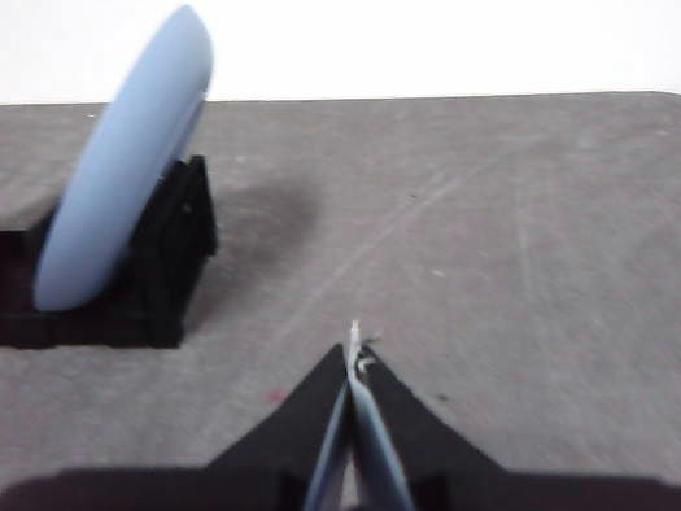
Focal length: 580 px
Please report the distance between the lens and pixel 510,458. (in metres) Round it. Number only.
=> 0.28
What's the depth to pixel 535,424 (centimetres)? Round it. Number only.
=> 30
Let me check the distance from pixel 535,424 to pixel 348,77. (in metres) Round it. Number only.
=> 0.54
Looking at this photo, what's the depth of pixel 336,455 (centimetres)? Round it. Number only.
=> 11
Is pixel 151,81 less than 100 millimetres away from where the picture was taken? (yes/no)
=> No
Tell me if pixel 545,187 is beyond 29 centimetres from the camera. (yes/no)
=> Yes
